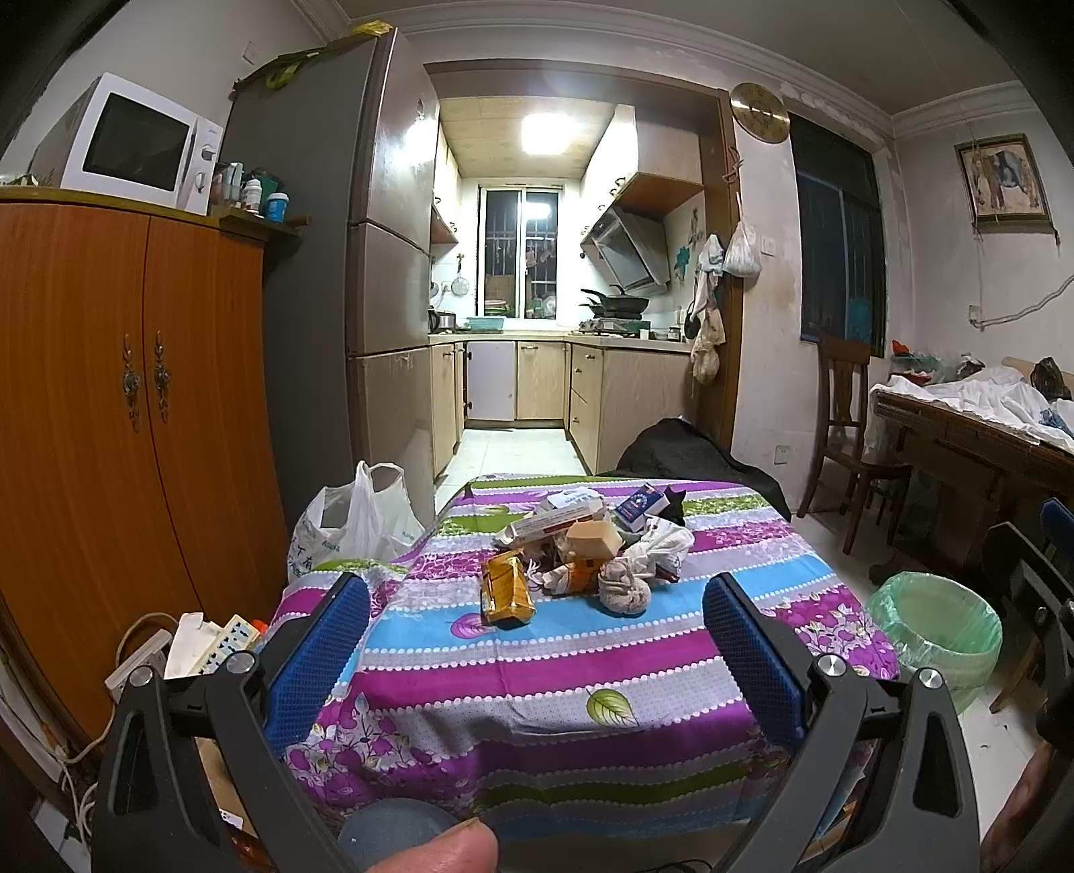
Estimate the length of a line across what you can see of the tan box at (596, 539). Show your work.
True size ≈ 6.1 cm
Endpoints: (566, 539), (621, 539)
Size in the image = 621 - 566 = 55 px
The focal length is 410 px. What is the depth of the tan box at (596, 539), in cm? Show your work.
Distance = focal length × true size / size in the image = 410 × 6.1 / 55 = 45.5 cm
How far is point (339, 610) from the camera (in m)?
0.094
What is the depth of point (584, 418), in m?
2.411
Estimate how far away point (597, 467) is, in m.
2.082
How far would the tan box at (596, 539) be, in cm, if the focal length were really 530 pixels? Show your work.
Distance = focal length × true size / size in the image = 530 × 6.1 / 55 = 58.8 cm
